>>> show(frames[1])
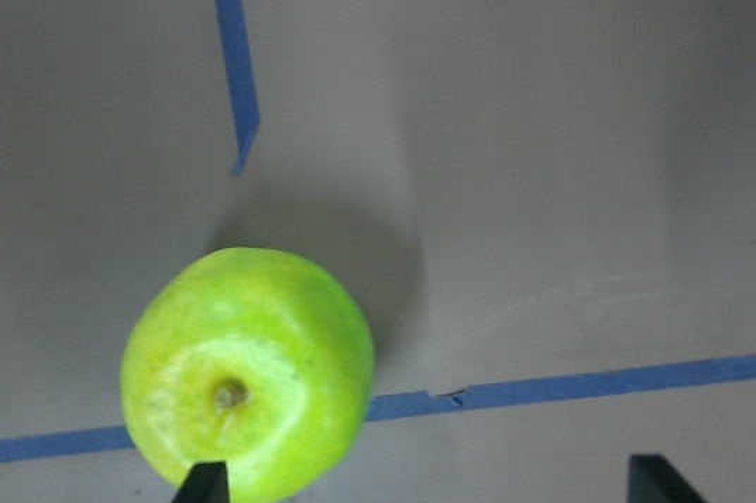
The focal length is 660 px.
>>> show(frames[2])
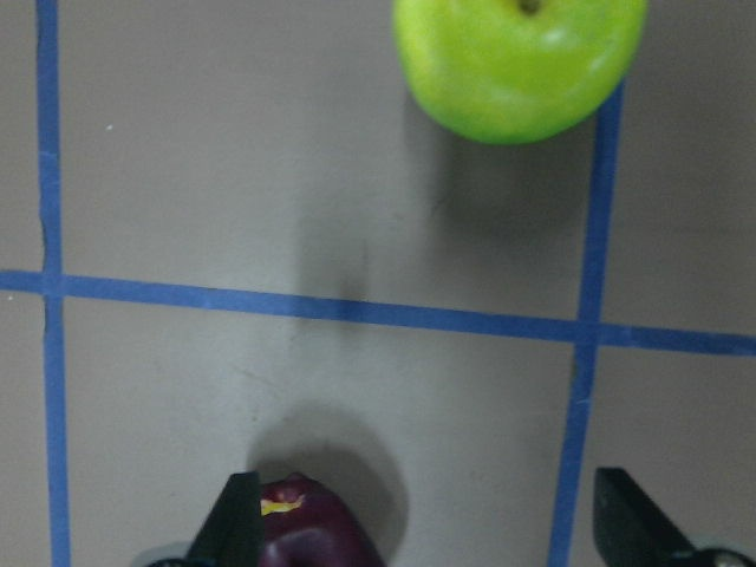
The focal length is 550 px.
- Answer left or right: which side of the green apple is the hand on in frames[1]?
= right
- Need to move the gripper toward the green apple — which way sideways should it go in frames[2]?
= right
